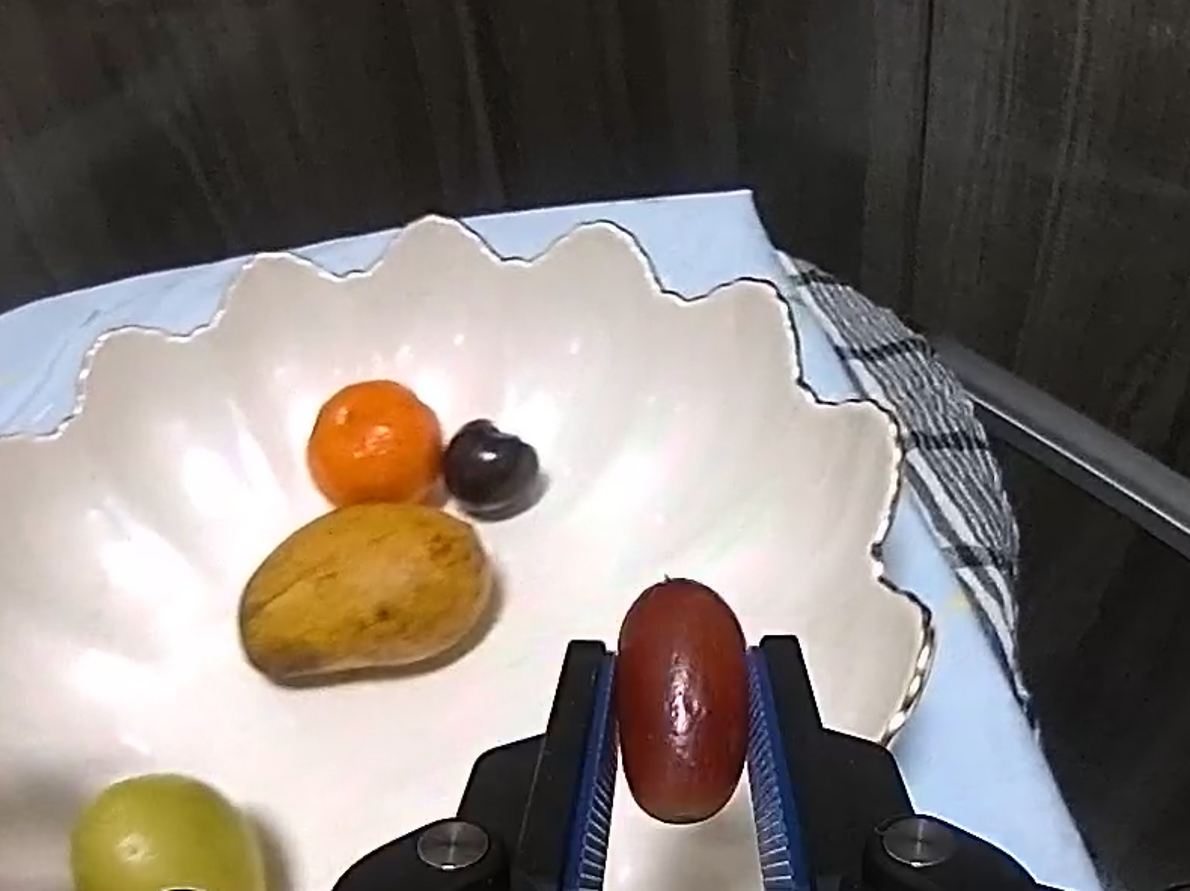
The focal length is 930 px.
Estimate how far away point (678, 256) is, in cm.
38.4
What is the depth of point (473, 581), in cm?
24.0
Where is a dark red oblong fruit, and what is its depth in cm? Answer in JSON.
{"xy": [681, 720], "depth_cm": 10.8}
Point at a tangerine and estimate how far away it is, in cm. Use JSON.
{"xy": [372, 444], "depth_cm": 26.9}
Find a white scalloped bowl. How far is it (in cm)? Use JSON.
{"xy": [184, 411], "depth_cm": 28.8}
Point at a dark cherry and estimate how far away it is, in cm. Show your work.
Pixel: (493, 467)
Edges: (444, 449), (536, 500)
Apparent span = √((536 - 444)² + (500 - 449)²) = 105 px
Physical span ≈ 3.3 cm
Distance from the camera = focal length × physical span / apparent span = 930 × 3.3 / 105 = 29.2 cm
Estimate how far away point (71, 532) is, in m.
0.257
